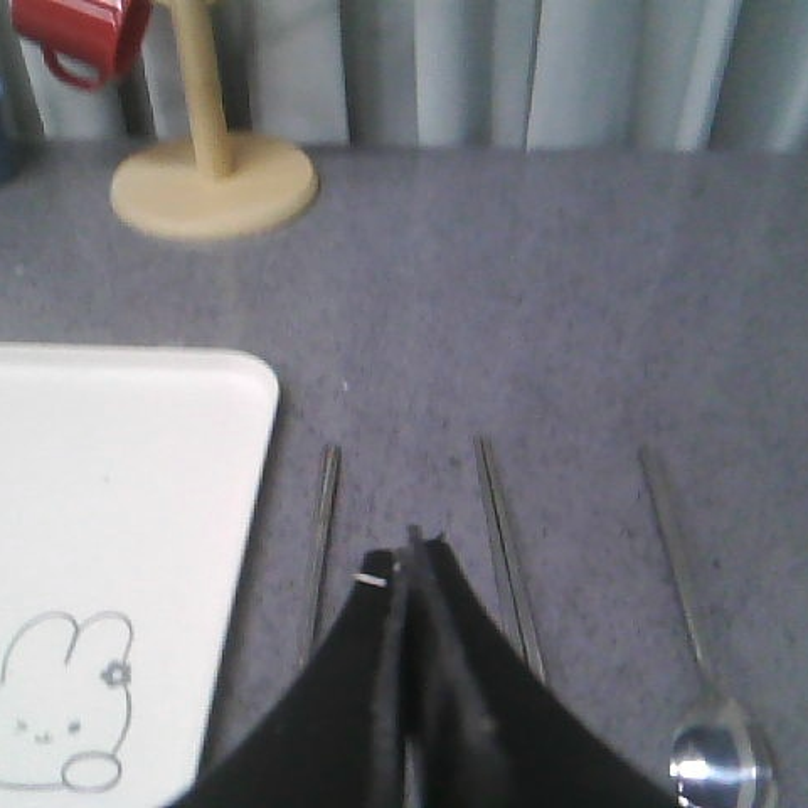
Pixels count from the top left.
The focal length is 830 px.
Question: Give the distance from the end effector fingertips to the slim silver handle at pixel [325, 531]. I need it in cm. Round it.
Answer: 27cm

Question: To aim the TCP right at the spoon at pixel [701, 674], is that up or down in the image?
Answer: down

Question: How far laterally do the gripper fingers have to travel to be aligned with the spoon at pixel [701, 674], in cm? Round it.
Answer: 12cm to the right

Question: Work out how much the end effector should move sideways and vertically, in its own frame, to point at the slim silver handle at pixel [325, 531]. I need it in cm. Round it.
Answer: 4cm to the left, then 12cm down

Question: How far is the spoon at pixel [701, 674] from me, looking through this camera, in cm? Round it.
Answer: 33cm

